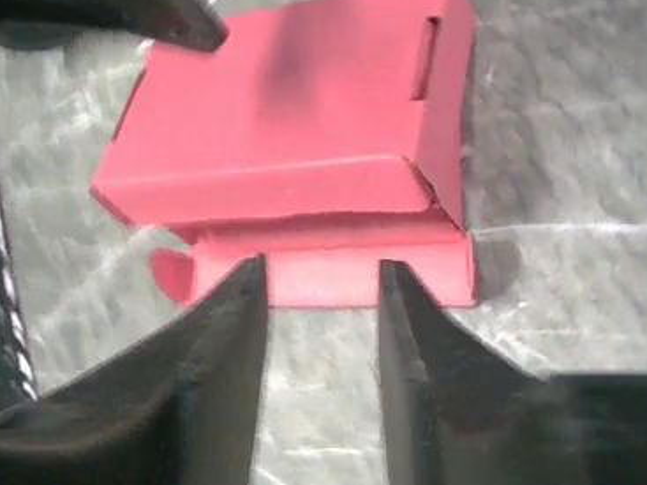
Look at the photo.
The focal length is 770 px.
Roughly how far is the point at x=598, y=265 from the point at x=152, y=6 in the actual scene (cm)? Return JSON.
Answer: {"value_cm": 15.8}
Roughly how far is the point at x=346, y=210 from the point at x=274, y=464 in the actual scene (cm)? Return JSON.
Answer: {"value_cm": 10.7}
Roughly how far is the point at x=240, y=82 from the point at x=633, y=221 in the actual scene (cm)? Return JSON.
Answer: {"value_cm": 14.0}
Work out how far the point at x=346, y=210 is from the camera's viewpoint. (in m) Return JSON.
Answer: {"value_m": 0.244}
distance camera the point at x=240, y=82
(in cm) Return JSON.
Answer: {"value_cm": 26.7}
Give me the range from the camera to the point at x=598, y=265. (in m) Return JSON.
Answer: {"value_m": 0.242}
